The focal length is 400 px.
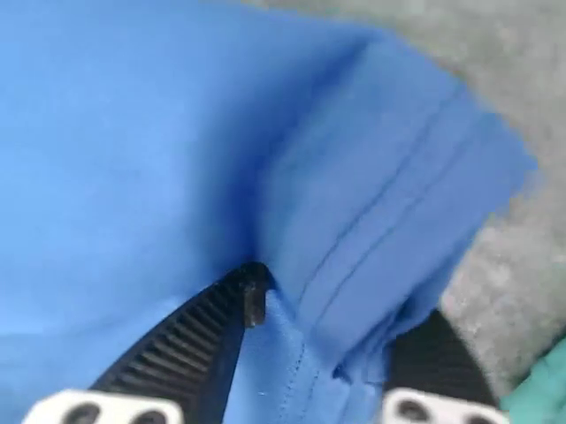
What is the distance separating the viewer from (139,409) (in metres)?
0.072

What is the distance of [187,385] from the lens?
83 mm

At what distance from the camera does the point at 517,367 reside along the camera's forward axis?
0.159 meters

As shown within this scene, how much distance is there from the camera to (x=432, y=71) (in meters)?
0.090

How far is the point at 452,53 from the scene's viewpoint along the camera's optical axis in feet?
0.299

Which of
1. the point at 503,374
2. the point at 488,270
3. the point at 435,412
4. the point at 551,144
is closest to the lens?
the point at 435,412

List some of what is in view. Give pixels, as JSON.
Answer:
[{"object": "blue shirt", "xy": [176, 132]}]

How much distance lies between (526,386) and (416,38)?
0.453 ft

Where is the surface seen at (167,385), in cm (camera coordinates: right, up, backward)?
(-2.6, -3.6, -8.3)

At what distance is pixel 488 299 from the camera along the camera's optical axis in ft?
0.450

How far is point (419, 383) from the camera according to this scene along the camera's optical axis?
8.3 cm

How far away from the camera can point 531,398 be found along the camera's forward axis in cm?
15.1

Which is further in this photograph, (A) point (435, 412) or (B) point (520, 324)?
(B) point (520, 324)

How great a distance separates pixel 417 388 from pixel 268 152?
65 millimetres

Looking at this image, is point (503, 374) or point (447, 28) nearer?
point (447, 28)

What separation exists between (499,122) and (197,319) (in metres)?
0.089

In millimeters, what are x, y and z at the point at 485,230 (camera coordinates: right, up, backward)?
(58, -5, -120)

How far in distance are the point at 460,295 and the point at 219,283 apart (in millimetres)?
81
